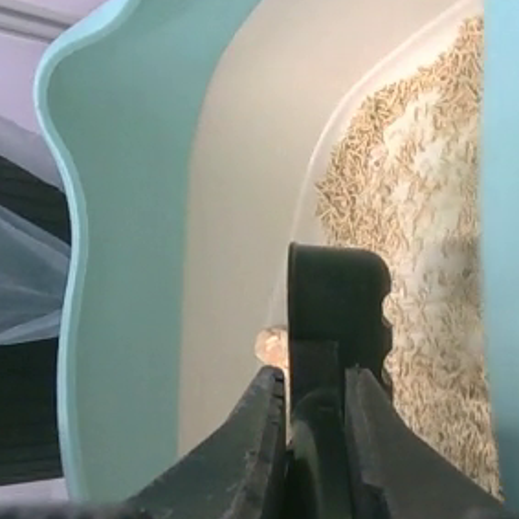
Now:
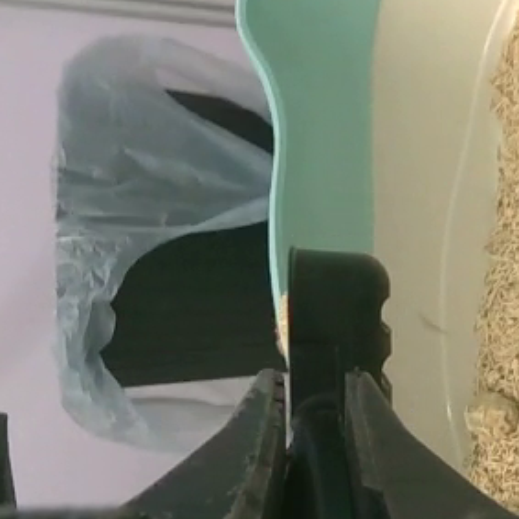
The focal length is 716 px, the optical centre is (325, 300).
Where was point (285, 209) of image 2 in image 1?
[88, 331]
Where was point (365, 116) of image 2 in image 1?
[185, 216]
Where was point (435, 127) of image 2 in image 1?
[259, 231]
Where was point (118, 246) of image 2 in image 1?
out of view
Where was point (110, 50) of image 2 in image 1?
out of view
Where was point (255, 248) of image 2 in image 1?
[48, 358]
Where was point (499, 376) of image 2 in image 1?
hidden
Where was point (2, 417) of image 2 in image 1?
out of view
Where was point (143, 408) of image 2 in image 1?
out of view
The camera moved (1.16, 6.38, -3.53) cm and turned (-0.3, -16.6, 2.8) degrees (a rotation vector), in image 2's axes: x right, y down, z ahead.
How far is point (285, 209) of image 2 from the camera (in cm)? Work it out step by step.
In image 1: (88, 331)
Lens distortion: small
Without the rotation = (88, 331) rotated by (0.3, 16.6, -2.8) degrees = (305, 332)
Parallax in y = 332 - 209 = 123 px
Pixels from centre = 332 - 300 = 32 px
Depth = (focal length · move down - pixels from centre · move ahead) / parallax = (716 · 6.38 - 32 · (-3.53)) / 123 = (4568.08 - (-112.96)) / 123 = 4681.04 / 123 = 38.1 cm
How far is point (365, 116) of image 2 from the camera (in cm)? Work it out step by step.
In image 1: (185, 216)
Lens distortion: small
Without the rotation = (185, 216) rotated by (0.3, 16.6, -2.8) degrees = (390, 215)
Parallax in y = 215 - 116 = 99 px
Pixels from centre = 215 - 300 = -85 px
Depth = (focal length · move down - pixels from centre · move ahead) / parallax = (716 · 6.38 - (-85) · (-3.53)) / 99 = (4568.08 - 300.05) / 99 = 4268.03 / 99 = 43.1 cm
